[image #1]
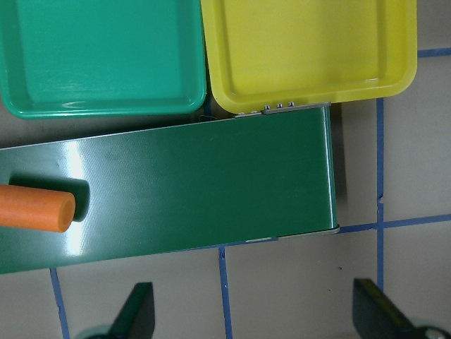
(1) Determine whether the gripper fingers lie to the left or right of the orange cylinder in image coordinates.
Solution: Right
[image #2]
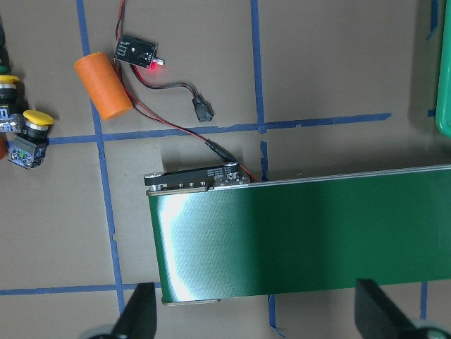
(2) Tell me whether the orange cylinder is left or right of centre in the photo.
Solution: Left
